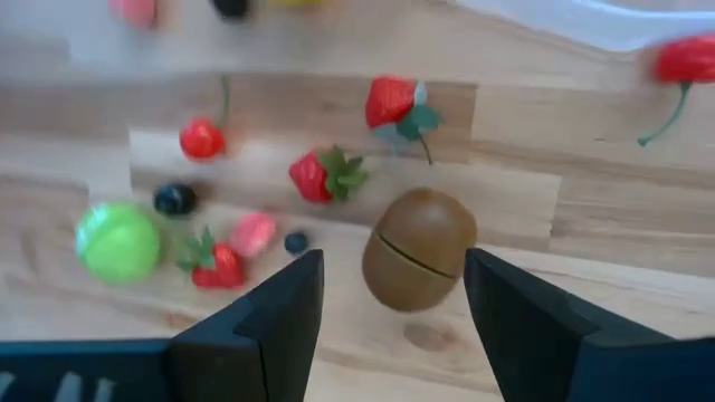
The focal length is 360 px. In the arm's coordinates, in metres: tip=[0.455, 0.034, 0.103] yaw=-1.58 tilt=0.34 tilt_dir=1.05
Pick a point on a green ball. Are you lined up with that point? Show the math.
Green ball: at (115, 241)
Where the gripper would land: (429, 214)
Gap right in the picture ~ -0.193 m
Gap up in the picture ~ -0.029 m
Picture right, in the arm's axes = (cos(yaw), sin(yaw)) = (cos(-1.58), sin(-1.58)) = (-0.009, -1.000)
Picture up, in the arm's axes = (-sin(yaw), cos(yaw)) = (1.000, -0.009)
Move = gap right * picture right + gap up * picture up = -0.193 * (-0.009, -1.000) + (-0.029) * (1.000, -0.009) = (-0.027, 0.193) m
Goal = tip + move = (0.455, 0.034) + (-0.027, 0.193) = (0.428, 0.227) m
Length of the move = sqrt((-0.027)**2 + 0.193**2) = 0.195 m
Lined up (within 0.02 m)? 0.195 >= 0.02, so no
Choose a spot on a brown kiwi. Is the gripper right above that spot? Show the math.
Brown kiwi: at (419, 262)
Where the gripper would land: (429, 214)
Gap right in the picture ~ -0.003 m
Gap up in the picture ~ -0.023 m
Picture right, in the arm's axes = (cos(yaw), sin(yaw)) = (cos(-1.58), sin(-1.58)) = (-0.009, -1.000)
Picture up, in the arm's axes = (-sin(yaw), cos(yaw)) = (1.000, -0.009)
Move = gap right * picture right + gap up * picture up = -0.003 * (-0.009, -1.000) + (-0.023) * (1.000, -0.009) = (-0.023, 0.003) m
Goal = tip + move = (0.455, 0.034) + (-0.023, 0.003) = (0.432, 0.037) m
Length of the move = sqrt((-0.023)**2 + 0.003**2) = 0.023 m
Lined up (within 0.02 m)? 0.023 >= 0.02, so no
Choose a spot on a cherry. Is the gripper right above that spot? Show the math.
Cherry: at (201, 139)
Where the gripper would land: (429, 214)
Gap right in the picture ~ -0.137 m
Gap up in the picture ~ 0.035 m
Picture right, in the arm's axes = (cos(yaw), sin(yaw)) = (cos(-1.58), sin(-1.58)) = (-0.009, -1.000)
Picture up, in the arm's axes = (-sin(yaw), cos(yaw)) = (1.000, -0.009)
Move = gap right * picture right + gap up * picture up = -0.137 * (-0.009, -1.000) + 0.035 * (1.000, -0.009) = (0.036, 0.137) m
Goal = tip + move = (0.455, 0.034) + (0.036, 0.137) = (0.491, 0.171) m
Length of the move = sqrt(0.036**2 + 0.137**2) = 0.142 m
Lined up (within 0.02 m)? 0.142 >= 0.02, so no
